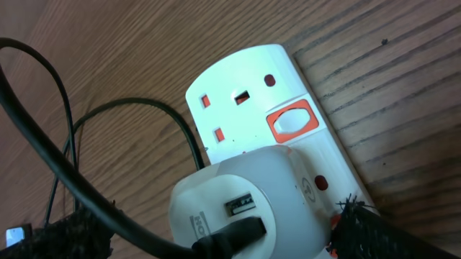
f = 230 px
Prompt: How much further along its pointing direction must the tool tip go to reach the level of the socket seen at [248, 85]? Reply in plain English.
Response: That'd be 5.1 centimetres.

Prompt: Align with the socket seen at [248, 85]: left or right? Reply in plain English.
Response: Right, no doubt.

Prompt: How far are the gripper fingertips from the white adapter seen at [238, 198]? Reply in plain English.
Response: Around 1.1 centimetres, I'd say.

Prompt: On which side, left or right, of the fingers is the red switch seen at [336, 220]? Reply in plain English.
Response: Confirmed: right.

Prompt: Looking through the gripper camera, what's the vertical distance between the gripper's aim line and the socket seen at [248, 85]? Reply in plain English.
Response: 4.0 centimetres up in the tool frame.

